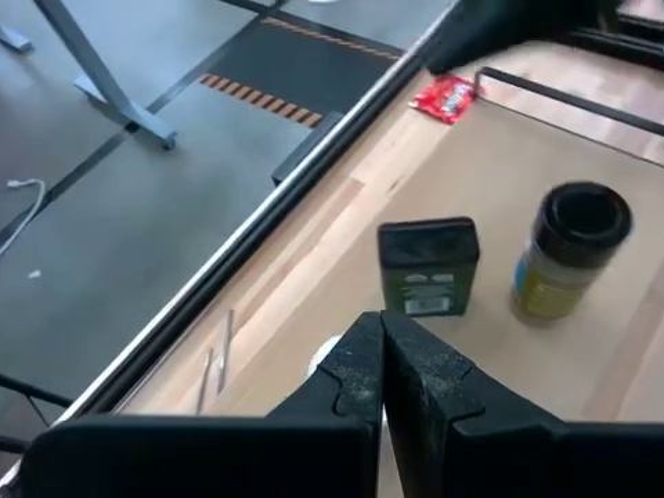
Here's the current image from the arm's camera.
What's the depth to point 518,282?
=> 11.3 inches
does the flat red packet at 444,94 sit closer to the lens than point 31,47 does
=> yes
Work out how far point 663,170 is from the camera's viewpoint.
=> 13.7 inches
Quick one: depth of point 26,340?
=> 56.9 inches
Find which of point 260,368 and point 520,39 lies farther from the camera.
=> point 260,368
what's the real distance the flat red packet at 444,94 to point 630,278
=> 16.0 inches
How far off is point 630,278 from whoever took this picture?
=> 12.1 inches
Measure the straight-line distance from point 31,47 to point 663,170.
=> 116.0 inches
